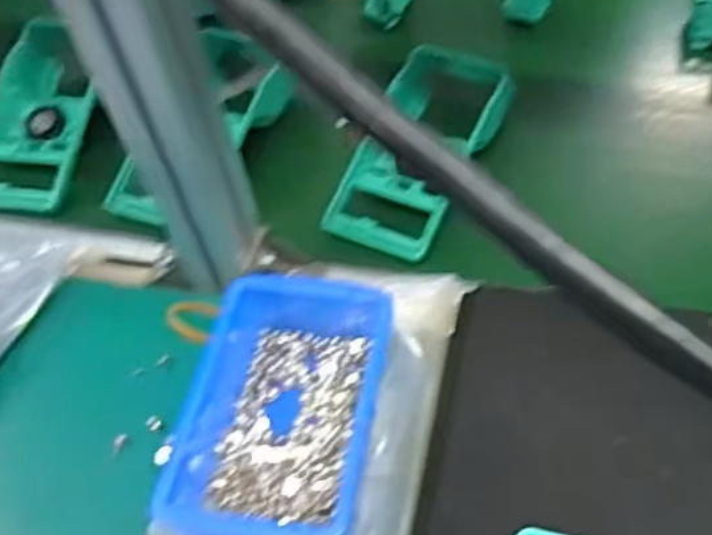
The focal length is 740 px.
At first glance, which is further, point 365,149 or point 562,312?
point 365,149

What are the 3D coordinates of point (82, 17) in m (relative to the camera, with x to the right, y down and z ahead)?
(-0.121, -0.111, 0.343)

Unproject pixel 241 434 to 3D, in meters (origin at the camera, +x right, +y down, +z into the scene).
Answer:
(-0.065, 0.097, 0.444)

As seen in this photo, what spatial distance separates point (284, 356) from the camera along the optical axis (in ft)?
1.540

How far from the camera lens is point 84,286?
0.533 m

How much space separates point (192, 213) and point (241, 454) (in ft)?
0.471

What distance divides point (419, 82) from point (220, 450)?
317mm

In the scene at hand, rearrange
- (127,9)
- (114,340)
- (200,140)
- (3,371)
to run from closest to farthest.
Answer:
(127,9) < (200,140) < (3,371) < (114,340)

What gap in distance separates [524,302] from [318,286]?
0.414 feet

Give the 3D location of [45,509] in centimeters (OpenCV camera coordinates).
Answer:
(-20.9, 16.4, 53.8)

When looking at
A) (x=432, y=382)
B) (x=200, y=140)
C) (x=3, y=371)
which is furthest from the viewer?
(x=3, y=371)

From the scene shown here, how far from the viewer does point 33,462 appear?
1.729 ft

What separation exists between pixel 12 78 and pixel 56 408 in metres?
0.280

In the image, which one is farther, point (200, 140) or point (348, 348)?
point (348, 348)

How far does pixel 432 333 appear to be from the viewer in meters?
0.464

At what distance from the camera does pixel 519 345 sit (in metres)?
0.438

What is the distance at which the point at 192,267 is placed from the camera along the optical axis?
0.486 meters

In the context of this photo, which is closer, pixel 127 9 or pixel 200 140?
pixel 127 9

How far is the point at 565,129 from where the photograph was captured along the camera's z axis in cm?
74.1

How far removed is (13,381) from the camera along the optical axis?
1.670 ft

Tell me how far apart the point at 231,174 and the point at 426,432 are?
7.45 inches

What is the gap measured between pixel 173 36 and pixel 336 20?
444mm

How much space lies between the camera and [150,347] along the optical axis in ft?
1.863
